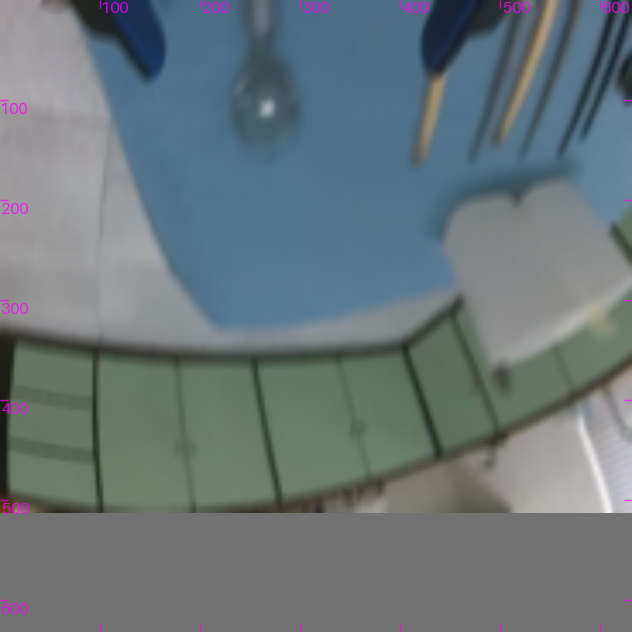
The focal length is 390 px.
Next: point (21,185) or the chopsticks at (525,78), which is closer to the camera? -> The chopsticks at (525,78)
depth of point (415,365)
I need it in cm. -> 213.9 centimetres
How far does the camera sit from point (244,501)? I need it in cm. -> 134.8 centimetres
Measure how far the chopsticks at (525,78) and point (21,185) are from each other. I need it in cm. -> 100.4 centimetres
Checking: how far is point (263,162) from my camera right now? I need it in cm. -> 21.0 centimetres
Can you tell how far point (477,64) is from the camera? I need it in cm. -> 18.5 centimetres
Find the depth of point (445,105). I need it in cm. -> 20.6 centimetres
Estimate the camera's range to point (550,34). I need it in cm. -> 17.4 centimetres
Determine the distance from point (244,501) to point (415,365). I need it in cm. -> 122.0 centimetres
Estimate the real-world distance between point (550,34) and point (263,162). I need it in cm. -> 19.5 centimetres
